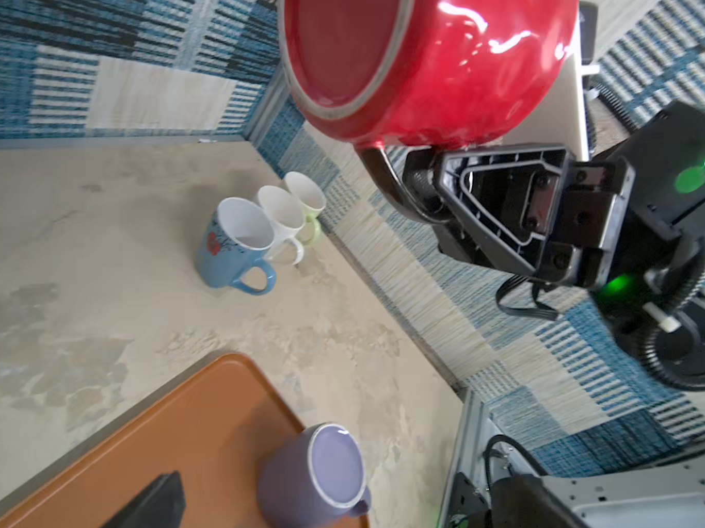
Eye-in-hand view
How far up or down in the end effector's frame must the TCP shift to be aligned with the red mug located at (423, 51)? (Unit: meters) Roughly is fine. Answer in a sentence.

The up/down move of the end effector in its own frame that lines it up with the red mug located at (423, 51) is 0.09 m up.

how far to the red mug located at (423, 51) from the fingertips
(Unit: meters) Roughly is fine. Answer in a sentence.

The gap from the gripper tips to the red mug located at (423, 51) is around 0.11 m.

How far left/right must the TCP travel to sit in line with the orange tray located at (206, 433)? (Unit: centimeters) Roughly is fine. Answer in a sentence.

The lateral move that lines the hand up with the orange tray located at (206, 433) is 14 cm left.

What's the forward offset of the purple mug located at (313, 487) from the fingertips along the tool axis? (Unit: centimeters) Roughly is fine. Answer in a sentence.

Looking down the gripper's axis, the fingertips are behind the purple mug located at (313, 487) by 14 cm.

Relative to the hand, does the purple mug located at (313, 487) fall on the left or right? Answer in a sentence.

In this image, the purple mug located at (313, 487) sits on the gripper's left.

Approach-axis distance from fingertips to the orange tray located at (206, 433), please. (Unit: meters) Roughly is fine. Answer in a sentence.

The remaining forward travel before the fingers are even with the orange tray located at (206, 433) is 0.19 m.

